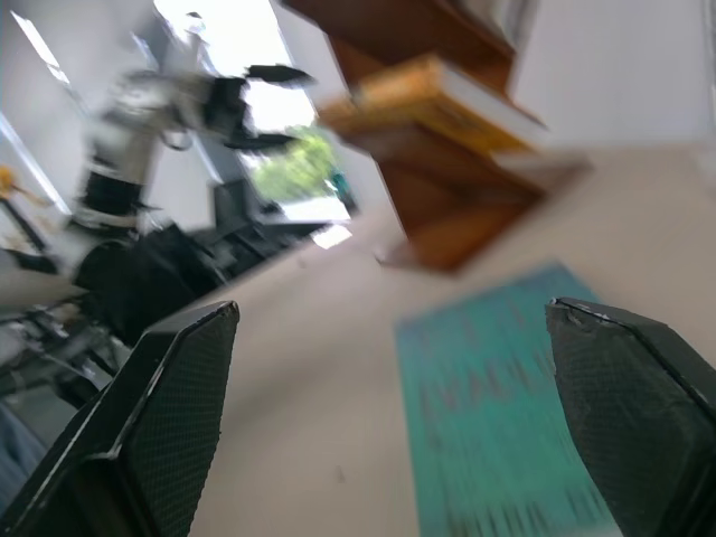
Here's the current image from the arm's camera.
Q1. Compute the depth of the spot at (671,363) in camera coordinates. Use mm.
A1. Maybe 66 mm.

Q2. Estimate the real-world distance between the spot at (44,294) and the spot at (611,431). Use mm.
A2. They're about 537 mm apart.

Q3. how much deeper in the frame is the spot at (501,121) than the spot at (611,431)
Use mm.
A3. About 319 mm further away.

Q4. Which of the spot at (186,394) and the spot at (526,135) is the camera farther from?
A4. Farther: the spot at (526,135)

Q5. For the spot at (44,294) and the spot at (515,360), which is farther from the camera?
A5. The farther one is the spot at (44,294).

